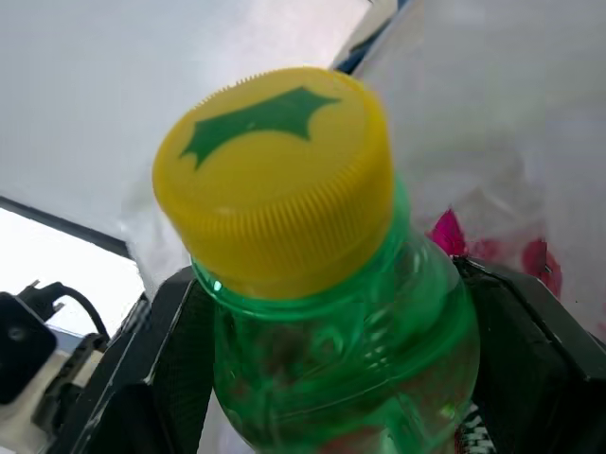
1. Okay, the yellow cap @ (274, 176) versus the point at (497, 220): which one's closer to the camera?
The yellow cap @ (274, 176).
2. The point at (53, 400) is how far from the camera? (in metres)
0.172 m.
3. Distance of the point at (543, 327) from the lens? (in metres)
0.064 m.
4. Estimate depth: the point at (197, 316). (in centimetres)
7.2 cm.
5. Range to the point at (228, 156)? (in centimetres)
6.0 cm.
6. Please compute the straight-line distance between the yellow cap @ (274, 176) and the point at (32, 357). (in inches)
7.3 in.
